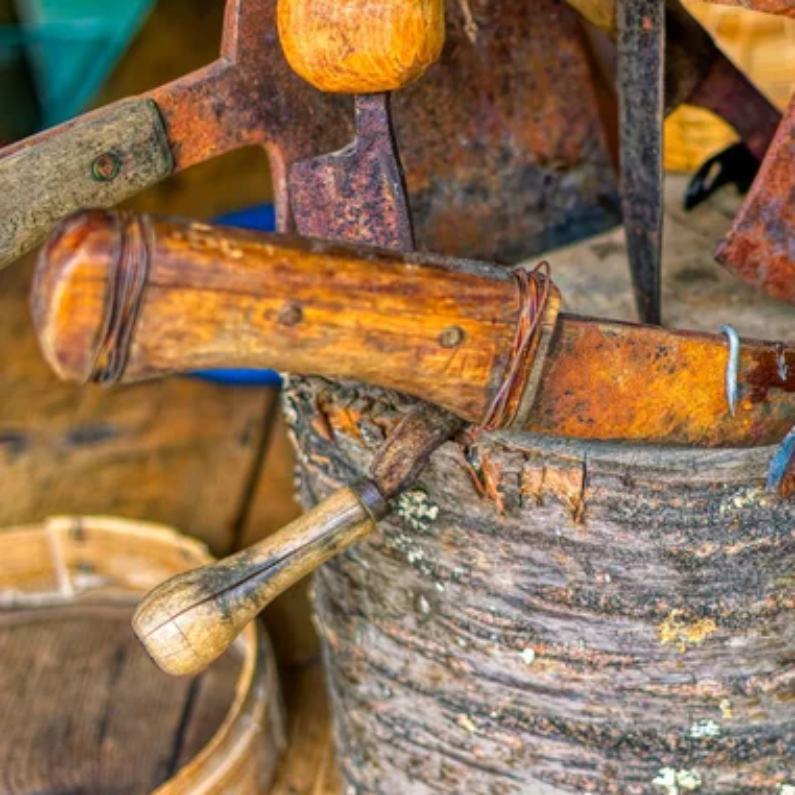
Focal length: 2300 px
Comparing how far the wooden tool handle at pixel (274, 307) and the rusty knife blade at pixel (768, 382) are from the camera, the nearer is the wooden tool handle.
The overall length of the wooden tool handle at pixel (274, 307) works out to 0.122 m.
